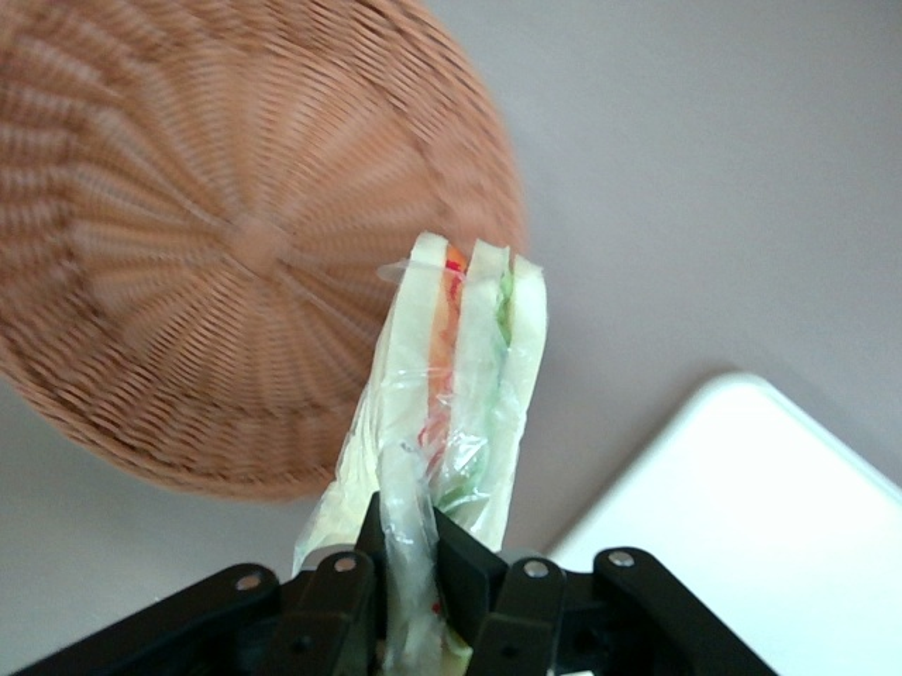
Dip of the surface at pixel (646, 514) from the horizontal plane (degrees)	1
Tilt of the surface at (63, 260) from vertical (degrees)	52
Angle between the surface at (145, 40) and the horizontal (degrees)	52
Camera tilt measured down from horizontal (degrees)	75
